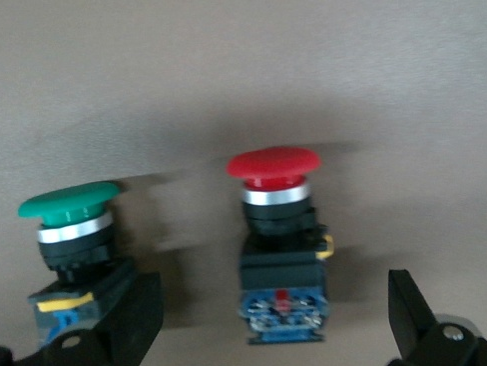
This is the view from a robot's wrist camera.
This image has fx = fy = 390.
Operator: Camera-to-green-capped button range?
(A) 6.4 in
(B) 3.1 in
Robot: A
Operator: Say how the jaws should travel, in their own frame, to arrive at the red cap.
(A) 0.0 in right, then 1.9 in down, then 0.0 in forward
(B) 0.0 in right, then 1.9 in up, then 0.0 in forward
Robot: B
Operator: Identify whether the green-capped button is left or right of the gripper in the image.
(A) right
(B) left
Robot: B
